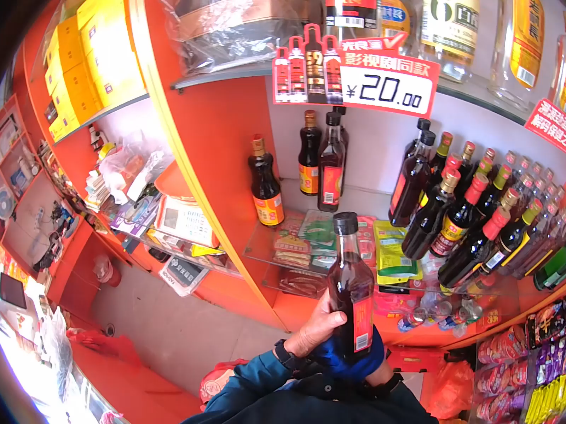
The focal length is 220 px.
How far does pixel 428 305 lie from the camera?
0.601 meters

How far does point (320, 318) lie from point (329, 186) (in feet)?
0.994

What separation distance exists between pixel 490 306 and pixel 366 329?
2.491 ft

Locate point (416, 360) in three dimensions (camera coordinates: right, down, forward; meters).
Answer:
(0.677, 0.794, 0.782)

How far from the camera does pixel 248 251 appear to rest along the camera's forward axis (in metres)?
0.526

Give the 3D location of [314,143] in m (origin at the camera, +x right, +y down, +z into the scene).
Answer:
(0.074, -0.167, 0.509)

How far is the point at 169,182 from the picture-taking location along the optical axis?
1.893ft

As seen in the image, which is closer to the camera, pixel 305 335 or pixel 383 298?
pixel 305 335

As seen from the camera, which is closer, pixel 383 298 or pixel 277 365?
pixel 277 365

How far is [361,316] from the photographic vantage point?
26.8 cm

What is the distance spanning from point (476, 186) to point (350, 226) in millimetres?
278

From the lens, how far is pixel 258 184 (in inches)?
18.33

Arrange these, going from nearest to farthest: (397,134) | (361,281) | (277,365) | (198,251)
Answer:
(361,281), (277,365), (397,134), (198,251)

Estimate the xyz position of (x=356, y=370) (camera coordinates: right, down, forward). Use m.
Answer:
(0.130, 0.306, 0.316)

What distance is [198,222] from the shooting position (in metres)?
0.527

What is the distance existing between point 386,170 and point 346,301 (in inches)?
16.58

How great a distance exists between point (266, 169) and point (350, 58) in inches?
12.17

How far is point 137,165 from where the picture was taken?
75.8cm

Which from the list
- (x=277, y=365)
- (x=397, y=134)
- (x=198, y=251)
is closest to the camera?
(x=277, y=365)

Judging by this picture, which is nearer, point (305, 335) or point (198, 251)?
point (305, 335)

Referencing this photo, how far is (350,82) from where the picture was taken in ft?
0.532

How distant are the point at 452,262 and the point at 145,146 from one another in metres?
1.072

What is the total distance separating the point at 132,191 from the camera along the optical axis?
668 millimetres
